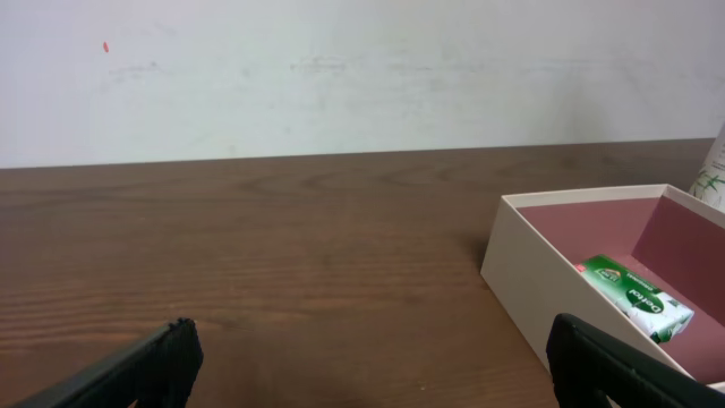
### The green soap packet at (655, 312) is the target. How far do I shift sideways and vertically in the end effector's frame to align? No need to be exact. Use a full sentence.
It's 23 cm to the right and 13 cm down in the gripper's frame.

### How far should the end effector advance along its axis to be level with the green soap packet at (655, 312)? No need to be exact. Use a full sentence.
Along the tool axis, the green soap packet at (655, 312) sits beyond the tool tip by 15 cm.

